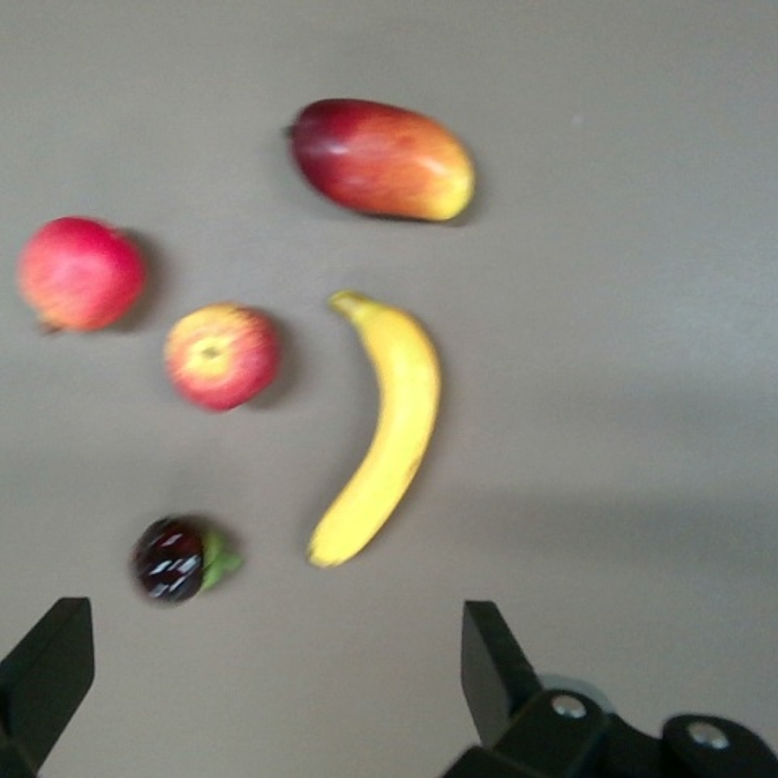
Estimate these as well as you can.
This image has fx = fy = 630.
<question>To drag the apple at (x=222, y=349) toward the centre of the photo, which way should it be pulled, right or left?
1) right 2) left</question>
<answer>1</answer>
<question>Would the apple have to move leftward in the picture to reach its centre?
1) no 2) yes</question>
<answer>1</answer>
